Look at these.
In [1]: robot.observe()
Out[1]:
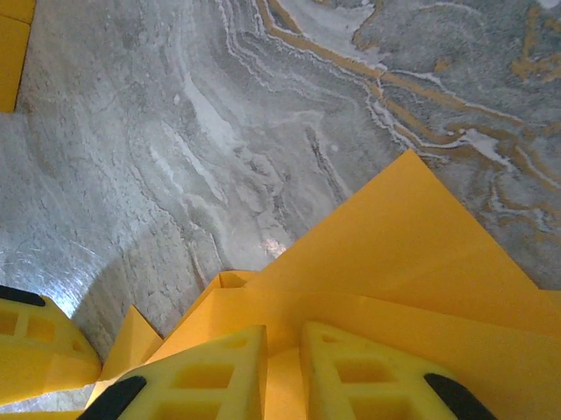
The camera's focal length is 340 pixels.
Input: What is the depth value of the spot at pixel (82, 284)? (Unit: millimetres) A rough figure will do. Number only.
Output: 141
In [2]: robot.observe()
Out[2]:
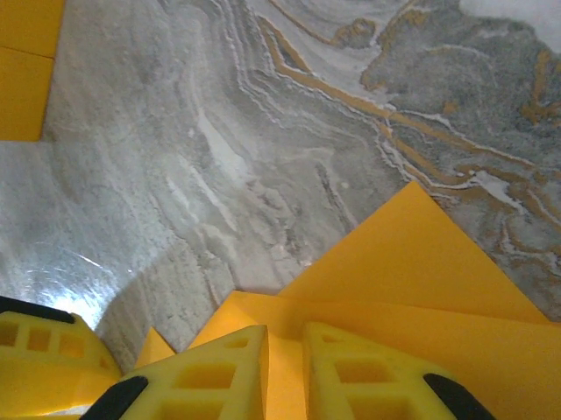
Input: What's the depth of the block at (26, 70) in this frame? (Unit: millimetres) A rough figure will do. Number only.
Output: 135
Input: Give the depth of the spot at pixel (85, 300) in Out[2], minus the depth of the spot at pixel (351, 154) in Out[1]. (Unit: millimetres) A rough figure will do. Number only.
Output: 72
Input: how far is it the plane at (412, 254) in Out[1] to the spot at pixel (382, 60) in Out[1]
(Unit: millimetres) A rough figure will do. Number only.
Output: 46
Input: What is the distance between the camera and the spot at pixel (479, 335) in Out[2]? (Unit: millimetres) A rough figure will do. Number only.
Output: 76
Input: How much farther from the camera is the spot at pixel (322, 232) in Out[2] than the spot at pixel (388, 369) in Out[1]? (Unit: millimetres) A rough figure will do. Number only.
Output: 24
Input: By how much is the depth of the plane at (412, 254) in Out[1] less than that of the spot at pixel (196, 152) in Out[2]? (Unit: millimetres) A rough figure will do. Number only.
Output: 26
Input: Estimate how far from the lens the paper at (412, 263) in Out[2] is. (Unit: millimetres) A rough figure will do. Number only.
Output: 82
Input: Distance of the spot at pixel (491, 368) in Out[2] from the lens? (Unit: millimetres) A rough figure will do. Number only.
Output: 76
